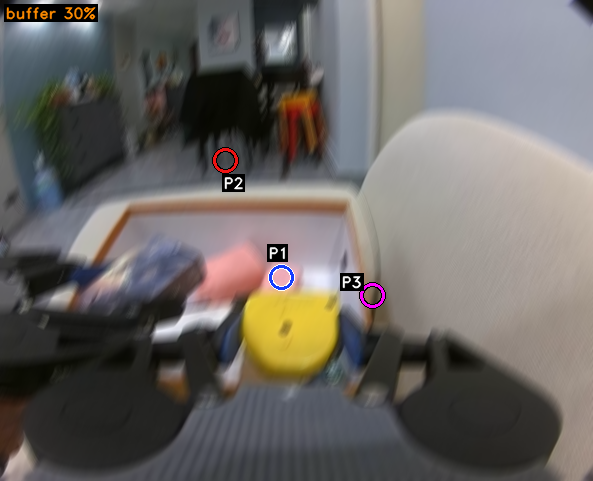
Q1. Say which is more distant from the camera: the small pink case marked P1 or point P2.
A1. Point P2

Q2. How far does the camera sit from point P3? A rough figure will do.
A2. 0.39 metres

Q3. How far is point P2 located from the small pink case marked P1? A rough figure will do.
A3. 2.34 metres

